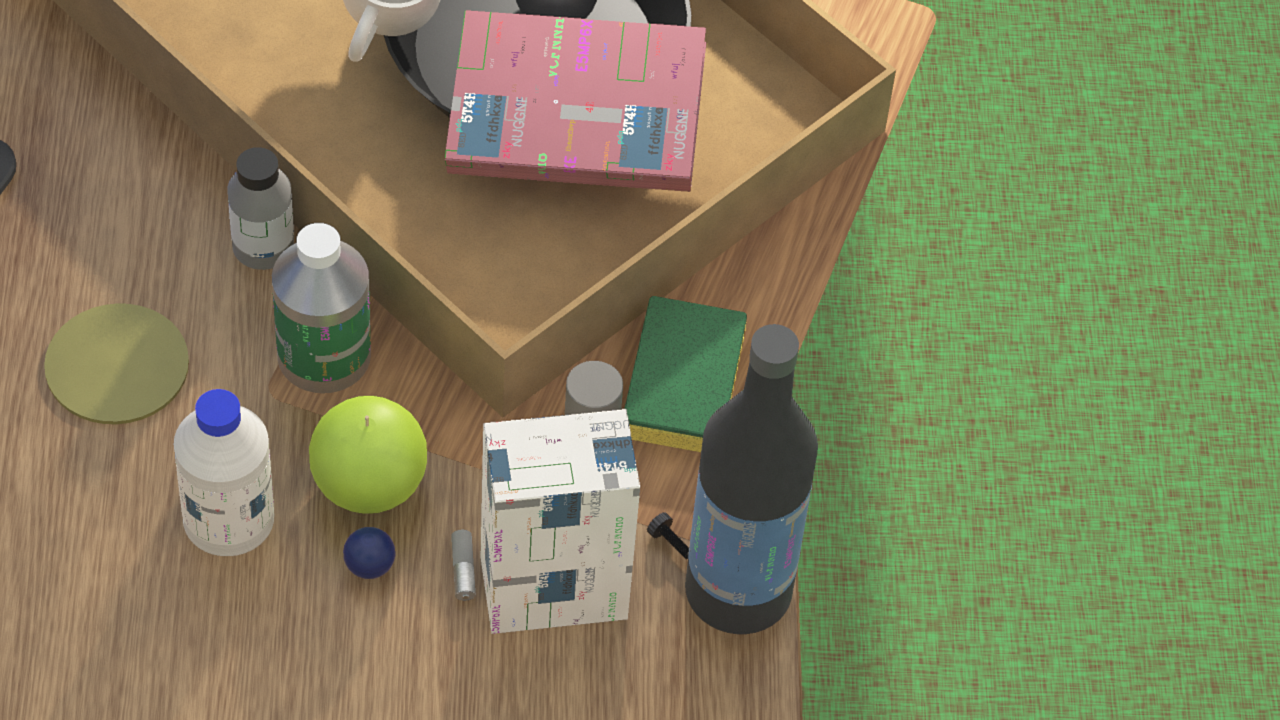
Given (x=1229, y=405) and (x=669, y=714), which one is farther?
(x=1229, y=405)

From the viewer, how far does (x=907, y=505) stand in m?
3.313

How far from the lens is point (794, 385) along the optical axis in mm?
3389

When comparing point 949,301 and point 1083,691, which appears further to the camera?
point 949,301

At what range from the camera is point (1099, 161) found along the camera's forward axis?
357.6 centimetres

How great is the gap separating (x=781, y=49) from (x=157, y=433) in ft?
1.937

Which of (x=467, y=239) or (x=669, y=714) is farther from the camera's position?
(x=467, y=239)

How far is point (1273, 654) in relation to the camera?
10.619ft

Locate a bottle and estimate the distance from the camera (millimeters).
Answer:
(224,475), 2220 millimeters

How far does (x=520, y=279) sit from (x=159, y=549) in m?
0.345

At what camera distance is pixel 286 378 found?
238.8 centimetres

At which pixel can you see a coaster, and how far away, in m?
[116, 363], 2.383 m

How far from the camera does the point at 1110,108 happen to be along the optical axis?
3.619 meters

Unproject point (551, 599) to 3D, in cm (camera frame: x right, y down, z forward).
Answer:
(-6.1, 16.4, 224.9)

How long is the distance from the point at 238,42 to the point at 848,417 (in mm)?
1014

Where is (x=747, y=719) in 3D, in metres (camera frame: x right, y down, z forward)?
(0.074, 0.246, 2.249)

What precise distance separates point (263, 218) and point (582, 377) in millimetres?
271

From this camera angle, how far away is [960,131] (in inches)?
141.32

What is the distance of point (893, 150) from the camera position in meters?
3.570
